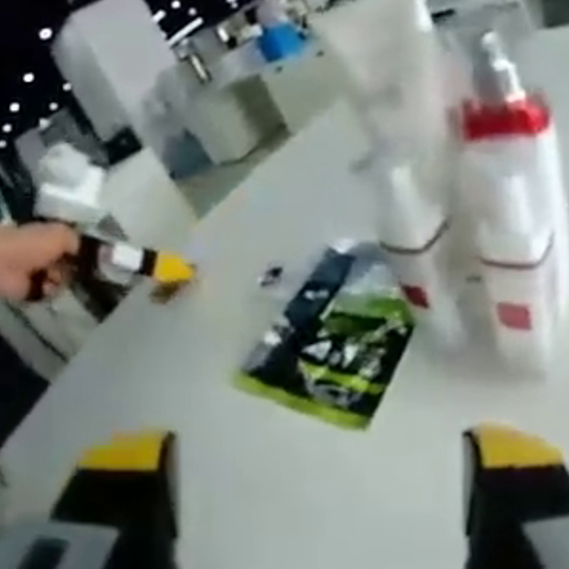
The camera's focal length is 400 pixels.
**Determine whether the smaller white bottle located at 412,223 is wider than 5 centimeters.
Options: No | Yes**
No

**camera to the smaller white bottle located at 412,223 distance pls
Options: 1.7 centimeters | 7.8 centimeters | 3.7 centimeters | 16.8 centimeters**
16.8 centimeters

